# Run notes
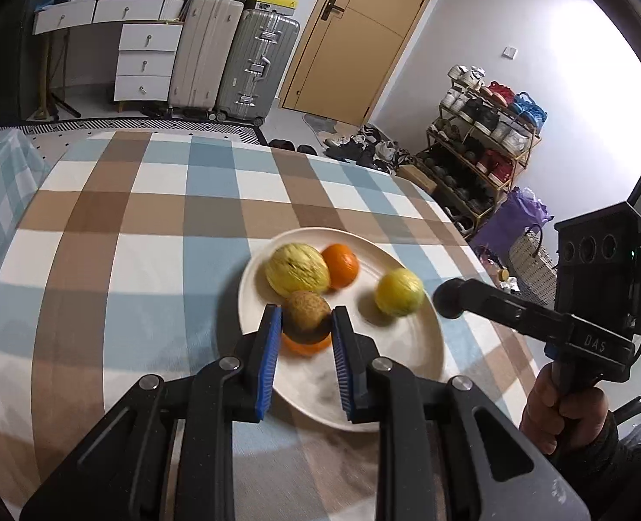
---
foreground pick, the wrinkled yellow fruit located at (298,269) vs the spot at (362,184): the wrinkled yellow fruit located at (298,269)
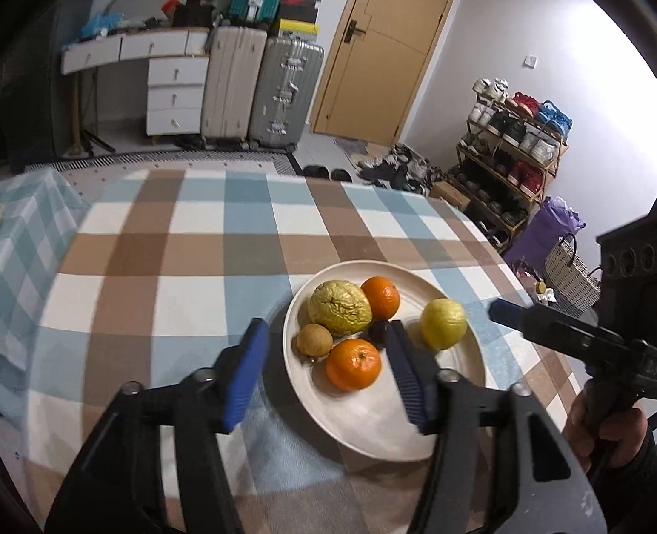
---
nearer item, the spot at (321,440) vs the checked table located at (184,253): the spot at (321,440)
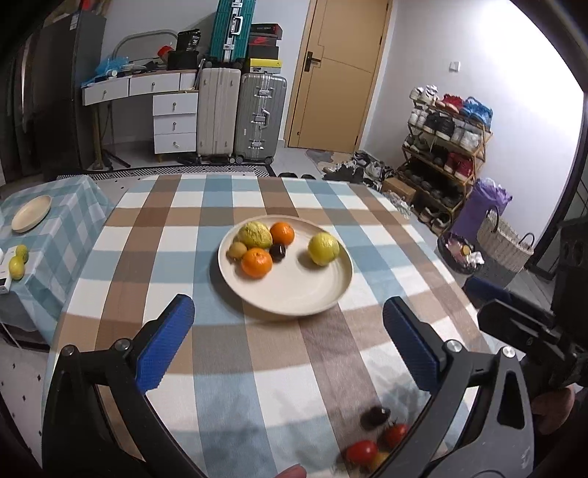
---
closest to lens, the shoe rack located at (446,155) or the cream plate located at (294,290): the cream plate
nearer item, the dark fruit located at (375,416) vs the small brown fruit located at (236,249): the dark fruit
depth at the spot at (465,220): 118 cm
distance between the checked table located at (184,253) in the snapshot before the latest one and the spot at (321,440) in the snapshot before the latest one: 21 cm
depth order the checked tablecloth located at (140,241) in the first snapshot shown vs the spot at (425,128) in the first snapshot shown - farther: the spot at (425,128) in the first snapshot shown
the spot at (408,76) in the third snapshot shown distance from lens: 168 cm
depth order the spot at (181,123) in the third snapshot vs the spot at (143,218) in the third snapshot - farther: the spot at (181,123) in the third snapshot
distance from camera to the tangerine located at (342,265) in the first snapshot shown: 24 cm
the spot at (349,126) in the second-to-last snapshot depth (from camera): 215 cm
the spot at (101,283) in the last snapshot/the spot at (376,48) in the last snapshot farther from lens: the spot at (376,48) in the last snapshot
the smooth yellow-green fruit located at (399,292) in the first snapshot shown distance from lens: 23 cm
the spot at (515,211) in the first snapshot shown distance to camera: 113 cm
